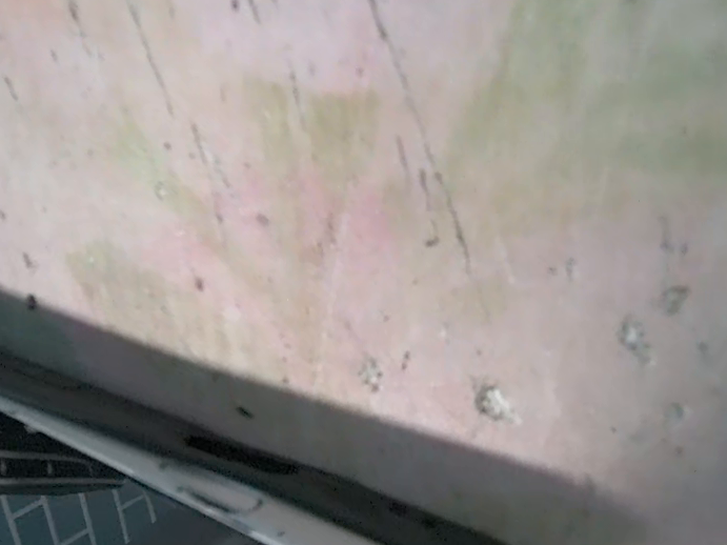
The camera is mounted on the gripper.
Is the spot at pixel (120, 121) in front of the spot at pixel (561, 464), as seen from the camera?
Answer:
no
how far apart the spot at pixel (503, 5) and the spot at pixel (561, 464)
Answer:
approximately 0.048 m
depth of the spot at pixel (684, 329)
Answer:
approximately 0.071 m
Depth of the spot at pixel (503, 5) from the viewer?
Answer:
approximately 0.076 m
